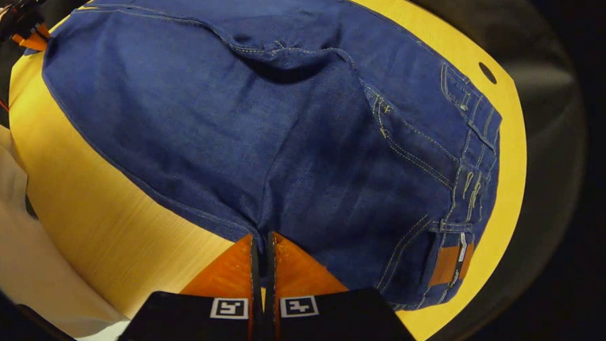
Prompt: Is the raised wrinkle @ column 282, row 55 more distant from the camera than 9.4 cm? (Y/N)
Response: Y

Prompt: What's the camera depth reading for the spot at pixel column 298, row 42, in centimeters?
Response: 17.6 cm

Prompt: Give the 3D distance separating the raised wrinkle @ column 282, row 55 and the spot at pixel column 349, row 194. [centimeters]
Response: 14.0 cm

